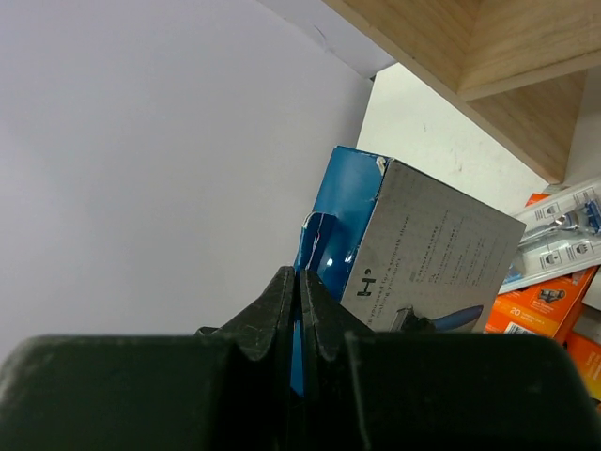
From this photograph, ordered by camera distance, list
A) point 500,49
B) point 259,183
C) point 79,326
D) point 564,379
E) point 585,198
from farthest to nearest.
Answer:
point 259,183, point 79,326, point 585,198, point 500,49, point 564,379

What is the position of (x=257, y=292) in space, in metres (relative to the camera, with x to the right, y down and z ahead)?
(-0.084, 0.141, 0.762)

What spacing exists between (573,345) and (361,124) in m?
0.662

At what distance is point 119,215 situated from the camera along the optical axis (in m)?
0.625

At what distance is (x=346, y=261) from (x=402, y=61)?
0.227 meters

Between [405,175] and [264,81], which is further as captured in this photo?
[264,81]

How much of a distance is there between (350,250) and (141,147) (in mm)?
580

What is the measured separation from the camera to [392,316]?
18.8 centimetres

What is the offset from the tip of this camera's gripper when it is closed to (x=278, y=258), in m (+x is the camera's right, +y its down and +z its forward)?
(-0.040, 0.054, 0.636)

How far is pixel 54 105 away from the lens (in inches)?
22.62

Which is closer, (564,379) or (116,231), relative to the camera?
(564,379)

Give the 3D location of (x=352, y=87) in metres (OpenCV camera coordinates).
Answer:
(0.129, -0.326, 0.882)

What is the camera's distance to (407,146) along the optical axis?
693mm

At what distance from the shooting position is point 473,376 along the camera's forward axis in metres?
0.031

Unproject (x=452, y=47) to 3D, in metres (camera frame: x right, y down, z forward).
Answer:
(0.138, -0.159, 0.329)

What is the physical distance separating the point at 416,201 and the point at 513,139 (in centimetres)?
27.6

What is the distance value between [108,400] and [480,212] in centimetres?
22.6

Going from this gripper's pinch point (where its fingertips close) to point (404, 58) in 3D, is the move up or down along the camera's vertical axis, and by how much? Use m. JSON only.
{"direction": "up", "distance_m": 0.158}

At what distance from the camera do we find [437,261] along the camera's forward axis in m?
0.202

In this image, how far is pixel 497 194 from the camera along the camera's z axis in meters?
0.505

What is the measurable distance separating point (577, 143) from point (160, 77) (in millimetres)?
641

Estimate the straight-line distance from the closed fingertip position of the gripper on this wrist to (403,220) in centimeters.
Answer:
6.2

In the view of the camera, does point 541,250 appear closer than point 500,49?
No

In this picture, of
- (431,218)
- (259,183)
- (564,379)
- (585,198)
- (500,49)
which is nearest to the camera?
(564,379)

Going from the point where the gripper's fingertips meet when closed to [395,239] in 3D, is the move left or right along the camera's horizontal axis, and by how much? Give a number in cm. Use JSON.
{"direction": "right", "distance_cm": 4.9}

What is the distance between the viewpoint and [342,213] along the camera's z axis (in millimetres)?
167

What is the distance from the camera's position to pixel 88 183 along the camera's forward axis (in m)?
0.600
